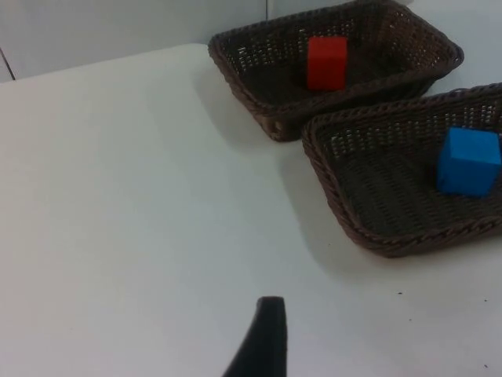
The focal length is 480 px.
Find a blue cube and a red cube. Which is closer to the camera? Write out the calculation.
Blue cube: at (468, 161), depth ≈ 48.4 cm
Red cube: at (326, 62), depth ≈ 60.7 cm
Comparison: 48.4 < 60.7
Answer: blue cube
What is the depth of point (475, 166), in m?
0.487
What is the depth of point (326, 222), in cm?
51.6
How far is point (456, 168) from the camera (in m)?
0.495
